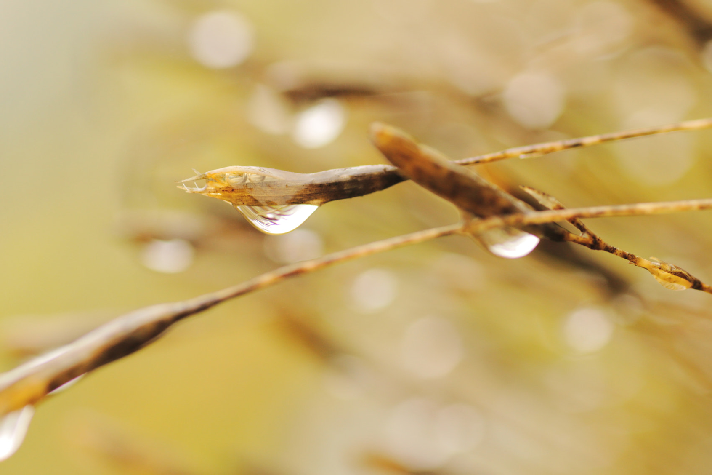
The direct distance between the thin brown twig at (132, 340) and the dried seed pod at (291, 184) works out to one centimetre.
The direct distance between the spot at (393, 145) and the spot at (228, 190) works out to one centimetre.
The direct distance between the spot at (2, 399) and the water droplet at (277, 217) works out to two centimetres.
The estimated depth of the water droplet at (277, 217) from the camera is four centimetres.
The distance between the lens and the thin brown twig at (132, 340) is three centimetres.
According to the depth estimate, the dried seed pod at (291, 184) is three centimetres from the camera.
